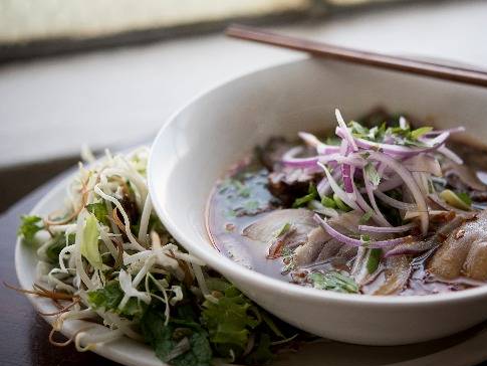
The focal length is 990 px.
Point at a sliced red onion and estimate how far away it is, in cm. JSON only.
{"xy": [358, 241], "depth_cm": 49.1}
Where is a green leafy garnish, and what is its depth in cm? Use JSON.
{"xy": [229, 322], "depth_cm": 45.9}
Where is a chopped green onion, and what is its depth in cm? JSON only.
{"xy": [456, 199], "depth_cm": 52.7}
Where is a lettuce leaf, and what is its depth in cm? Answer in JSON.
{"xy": [91, 242], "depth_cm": 49.4}
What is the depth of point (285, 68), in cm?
62.0
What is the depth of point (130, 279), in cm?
47.8
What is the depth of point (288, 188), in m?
0.555
